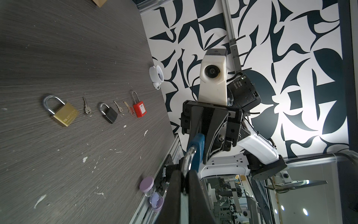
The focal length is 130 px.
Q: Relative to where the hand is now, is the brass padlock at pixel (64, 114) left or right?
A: left
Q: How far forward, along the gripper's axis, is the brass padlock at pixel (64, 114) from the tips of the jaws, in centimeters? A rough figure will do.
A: 14 cm
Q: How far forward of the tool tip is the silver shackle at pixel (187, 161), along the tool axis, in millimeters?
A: 6 mm
